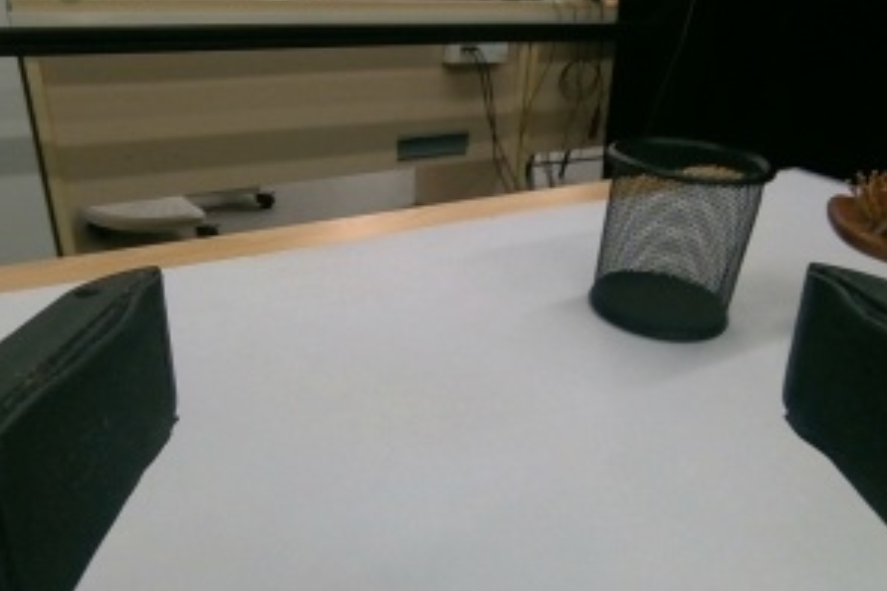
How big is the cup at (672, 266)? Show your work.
Physical span ≈ 12.5 cm
Edges: (660, 339), (693, 141)
Span in the image = √((693 − 660)² + (339 − 141)²) = 201 px
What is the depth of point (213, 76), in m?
1.39
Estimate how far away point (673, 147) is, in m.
0.40
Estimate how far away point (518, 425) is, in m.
0.30
